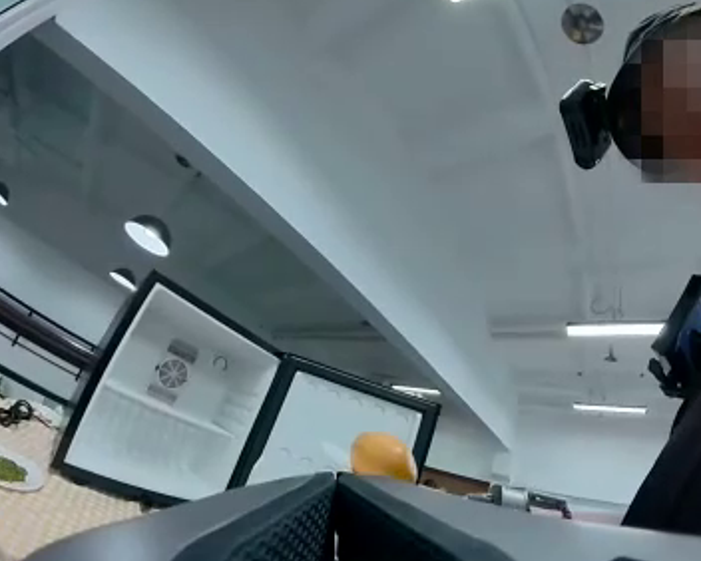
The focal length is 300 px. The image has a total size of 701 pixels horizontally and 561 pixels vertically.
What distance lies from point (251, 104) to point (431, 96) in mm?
1503

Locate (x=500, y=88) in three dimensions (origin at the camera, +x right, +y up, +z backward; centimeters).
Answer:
(121.0, 157.2, -215.4)

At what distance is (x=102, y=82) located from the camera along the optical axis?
1209mm

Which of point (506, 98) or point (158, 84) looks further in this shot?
point (506, 98)

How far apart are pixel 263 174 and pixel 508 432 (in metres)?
5.802

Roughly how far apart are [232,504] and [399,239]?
2816 mm

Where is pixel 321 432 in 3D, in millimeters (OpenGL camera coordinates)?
(-68, -374, -677)

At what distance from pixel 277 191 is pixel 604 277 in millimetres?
3648

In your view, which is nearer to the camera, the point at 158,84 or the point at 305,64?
the point at 158,84

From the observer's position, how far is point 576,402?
4.586 meters

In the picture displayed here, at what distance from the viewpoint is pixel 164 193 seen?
3463 millimetres

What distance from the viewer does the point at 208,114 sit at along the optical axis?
1.544 meters

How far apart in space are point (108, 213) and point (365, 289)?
4437 mm

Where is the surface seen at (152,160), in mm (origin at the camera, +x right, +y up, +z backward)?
(-2226, 1450, -2988)

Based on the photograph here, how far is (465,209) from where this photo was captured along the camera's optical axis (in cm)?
319.0

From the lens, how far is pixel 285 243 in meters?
2.046

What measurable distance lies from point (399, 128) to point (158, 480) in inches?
119.77

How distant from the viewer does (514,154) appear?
2.543 m

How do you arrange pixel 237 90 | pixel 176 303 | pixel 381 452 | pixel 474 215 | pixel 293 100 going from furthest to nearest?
pixel 474 215
pixel 293 100
pixel 237 90
pixel 176 303
pixel 381 452

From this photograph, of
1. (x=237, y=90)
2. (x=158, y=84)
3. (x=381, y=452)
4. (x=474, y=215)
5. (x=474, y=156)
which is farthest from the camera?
(x=474, y=215)

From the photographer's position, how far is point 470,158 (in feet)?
8.970

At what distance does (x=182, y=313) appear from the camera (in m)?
0.671

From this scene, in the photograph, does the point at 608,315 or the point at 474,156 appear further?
the point at 608,315
